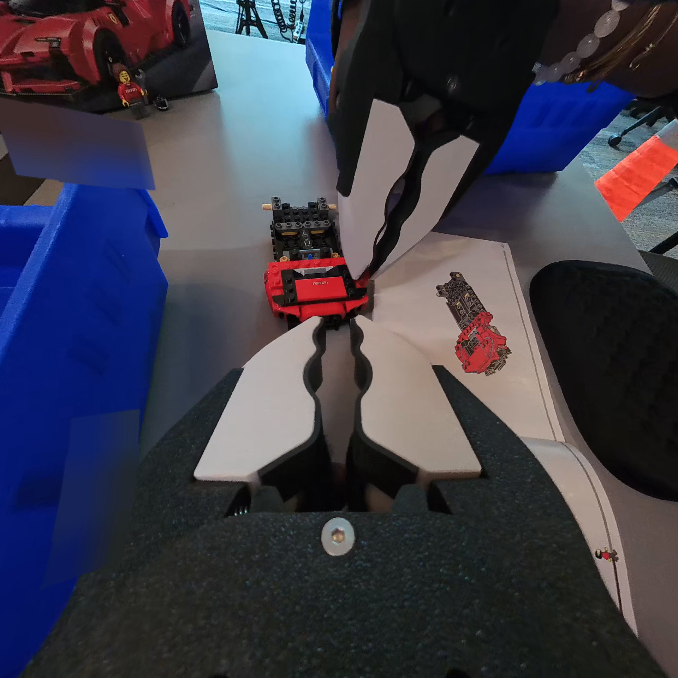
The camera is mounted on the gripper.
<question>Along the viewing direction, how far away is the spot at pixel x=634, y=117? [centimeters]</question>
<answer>227.6 centimetres</answer>
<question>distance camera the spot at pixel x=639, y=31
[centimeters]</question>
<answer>17.0 centimetres</answer>
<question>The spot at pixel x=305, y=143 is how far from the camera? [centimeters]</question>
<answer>32.1 centimetres</answer>
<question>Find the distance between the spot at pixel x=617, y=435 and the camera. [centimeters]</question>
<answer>17.5 centimetres</answer>
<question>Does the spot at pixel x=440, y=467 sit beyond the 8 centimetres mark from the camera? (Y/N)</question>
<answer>N</answer>
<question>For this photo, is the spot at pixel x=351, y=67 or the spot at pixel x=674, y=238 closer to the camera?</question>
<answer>the spot at pixel x=351, y=67</answer>
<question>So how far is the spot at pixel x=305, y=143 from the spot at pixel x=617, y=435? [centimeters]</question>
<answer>37.9 centimetres</answer>
